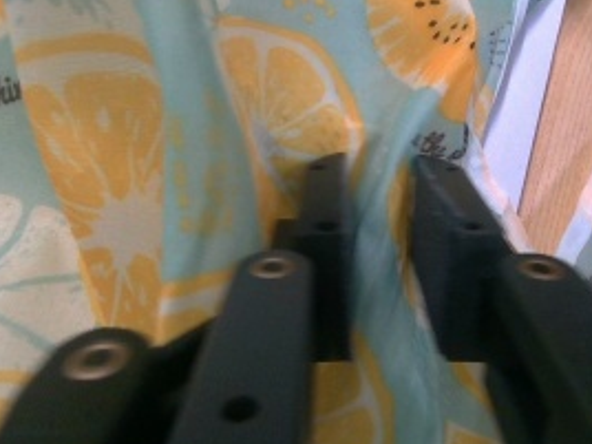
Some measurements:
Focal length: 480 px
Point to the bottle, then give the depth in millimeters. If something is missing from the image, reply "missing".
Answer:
missing
